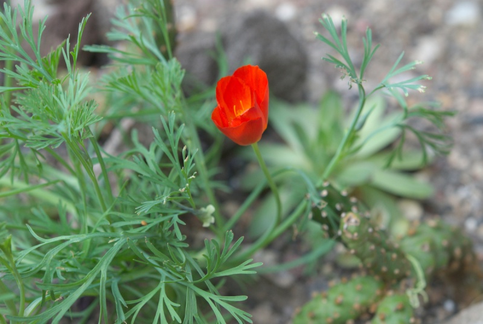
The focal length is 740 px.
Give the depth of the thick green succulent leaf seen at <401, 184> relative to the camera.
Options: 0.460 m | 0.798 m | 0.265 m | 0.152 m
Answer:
0.460 m
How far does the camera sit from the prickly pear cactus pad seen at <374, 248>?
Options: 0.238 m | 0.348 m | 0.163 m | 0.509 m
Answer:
0.348 m
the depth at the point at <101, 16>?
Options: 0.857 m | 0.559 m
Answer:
0.559 m
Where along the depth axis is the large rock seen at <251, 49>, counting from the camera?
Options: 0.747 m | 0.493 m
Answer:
0.493 m
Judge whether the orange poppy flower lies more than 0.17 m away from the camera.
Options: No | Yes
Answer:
Yes
